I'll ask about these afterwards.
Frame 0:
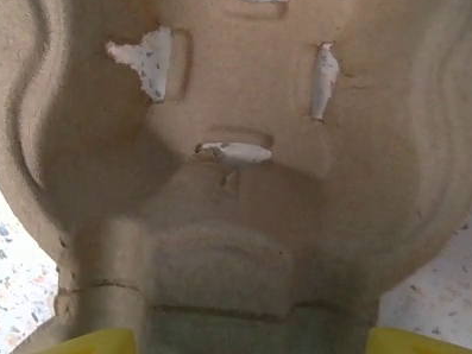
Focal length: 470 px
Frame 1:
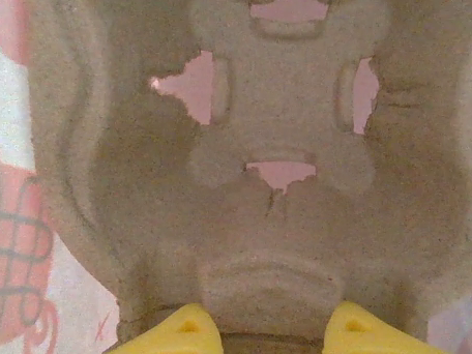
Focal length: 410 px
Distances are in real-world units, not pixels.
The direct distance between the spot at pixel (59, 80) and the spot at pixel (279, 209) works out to 5.9 cm.
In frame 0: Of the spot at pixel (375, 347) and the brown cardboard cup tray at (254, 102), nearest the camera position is the spot at pixel (375, 347).
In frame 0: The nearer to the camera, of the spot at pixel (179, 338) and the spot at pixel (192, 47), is the spot at pixel (179, 338).
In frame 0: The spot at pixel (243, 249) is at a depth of 10.0 cm.
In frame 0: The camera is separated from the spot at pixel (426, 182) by 9.6 cm.
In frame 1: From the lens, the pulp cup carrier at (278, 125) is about 11.6 cm away.
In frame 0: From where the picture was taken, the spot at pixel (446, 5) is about 9.2 cm away.
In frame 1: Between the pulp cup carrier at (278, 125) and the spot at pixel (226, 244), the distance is 3.9 cm.
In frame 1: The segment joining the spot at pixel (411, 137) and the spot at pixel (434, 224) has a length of 2.2 cm.
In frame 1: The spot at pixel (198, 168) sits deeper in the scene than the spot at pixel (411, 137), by 2.0 cm.
